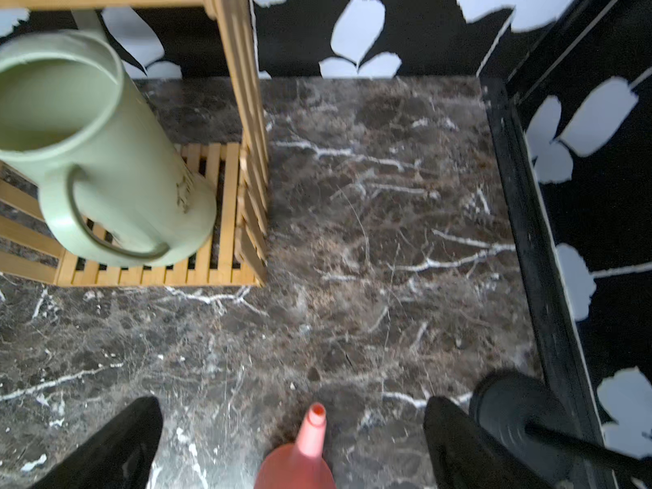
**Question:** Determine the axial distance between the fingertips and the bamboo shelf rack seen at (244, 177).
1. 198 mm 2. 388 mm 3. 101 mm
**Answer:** 1

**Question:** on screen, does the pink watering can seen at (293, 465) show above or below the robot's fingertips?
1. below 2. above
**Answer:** 1

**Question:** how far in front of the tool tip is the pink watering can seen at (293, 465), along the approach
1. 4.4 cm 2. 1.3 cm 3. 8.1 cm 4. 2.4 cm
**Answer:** 3

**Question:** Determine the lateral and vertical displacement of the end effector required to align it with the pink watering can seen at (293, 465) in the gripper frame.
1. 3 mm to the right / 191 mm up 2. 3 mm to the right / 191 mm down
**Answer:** 2

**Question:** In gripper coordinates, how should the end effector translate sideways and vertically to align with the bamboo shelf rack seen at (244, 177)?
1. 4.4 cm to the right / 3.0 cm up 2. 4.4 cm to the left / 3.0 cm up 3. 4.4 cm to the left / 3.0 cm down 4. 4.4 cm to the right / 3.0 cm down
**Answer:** 2

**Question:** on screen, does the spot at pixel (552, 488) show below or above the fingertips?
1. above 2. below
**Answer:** 2

